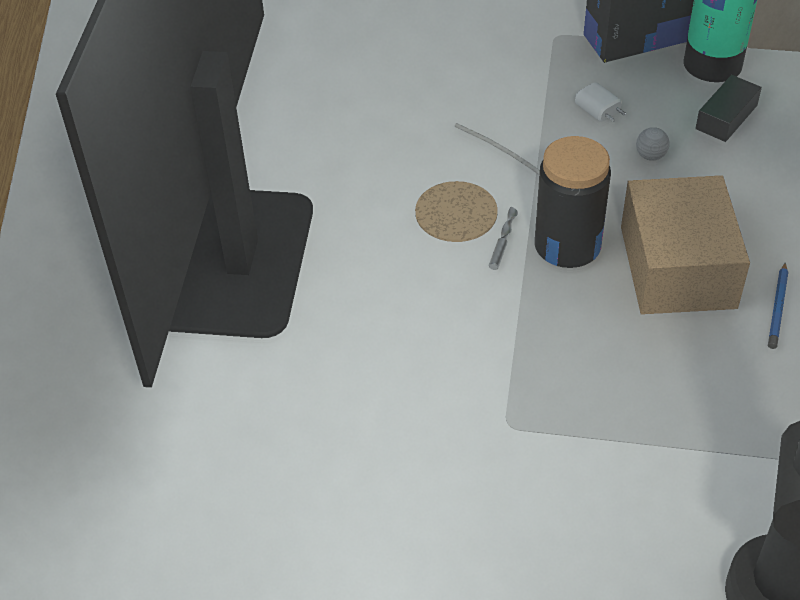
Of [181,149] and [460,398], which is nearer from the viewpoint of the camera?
[181,149]

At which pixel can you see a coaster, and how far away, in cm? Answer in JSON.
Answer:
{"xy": [456, 211], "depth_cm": 149.8}

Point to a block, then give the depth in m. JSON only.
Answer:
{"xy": [728, 108], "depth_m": 1.562}

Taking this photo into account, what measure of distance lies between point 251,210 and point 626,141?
18.87 inches

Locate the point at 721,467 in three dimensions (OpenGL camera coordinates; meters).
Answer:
(0.318, -0.166, -1.261)

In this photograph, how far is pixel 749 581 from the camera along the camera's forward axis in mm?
1140

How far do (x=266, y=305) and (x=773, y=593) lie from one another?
0.608m

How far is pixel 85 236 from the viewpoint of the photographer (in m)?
1.495

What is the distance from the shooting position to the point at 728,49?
5.256 ft

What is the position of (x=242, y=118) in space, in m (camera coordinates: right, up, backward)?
(-0.201, 0.231, -1.624)

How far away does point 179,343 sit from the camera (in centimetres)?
138.4

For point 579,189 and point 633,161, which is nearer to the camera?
point 579,189

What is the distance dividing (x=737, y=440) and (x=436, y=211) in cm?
44.3

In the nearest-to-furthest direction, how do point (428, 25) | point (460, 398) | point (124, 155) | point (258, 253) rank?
point (124, 155), point (460, 398), point (258, 253), point (428, 25)

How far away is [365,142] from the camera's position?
1.588 metres

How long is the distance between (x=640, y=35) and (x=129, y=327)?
2.815ft

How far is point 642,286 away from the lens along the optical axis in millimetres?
1371

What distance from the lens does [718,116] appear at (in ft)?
5.093

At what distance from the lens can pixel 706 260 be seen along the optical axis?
1337 mm
